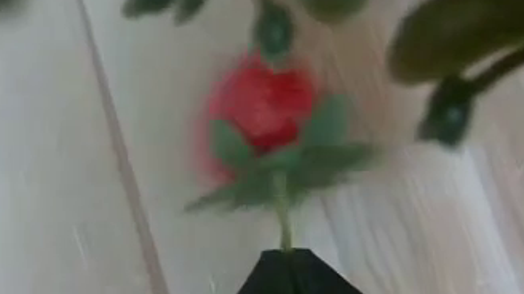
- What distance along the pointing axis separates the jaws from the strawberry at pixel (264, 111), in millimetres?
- About 37 mm along the axis.
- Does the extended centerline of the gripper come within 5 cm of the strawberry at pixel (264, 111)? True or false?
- true
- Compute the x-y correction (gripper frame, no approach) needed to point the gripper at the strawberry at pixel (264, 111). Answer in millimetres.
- Go 3 mm to the left and 25 mm up.
